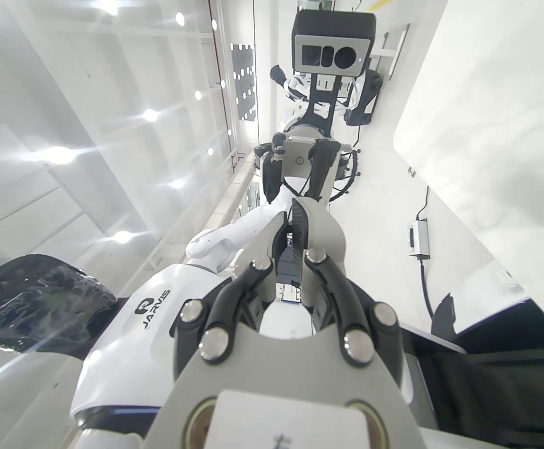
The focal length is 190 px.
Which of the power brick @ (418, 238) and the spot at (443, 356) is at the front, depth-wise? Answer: spot at (443, 356)
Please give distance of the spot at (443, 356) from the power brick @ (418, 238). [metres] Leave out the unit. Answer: 0.91
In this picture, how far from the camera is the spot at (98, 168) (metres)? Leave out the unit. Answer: 4.21
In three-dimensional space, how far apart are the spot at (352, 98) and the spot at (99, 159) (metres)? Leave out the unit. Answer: 5.34
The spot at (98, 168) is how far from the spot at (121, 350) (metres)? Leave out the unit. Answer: 5.64
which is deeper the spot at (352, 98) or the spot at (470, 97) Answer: spot at (352, 98)
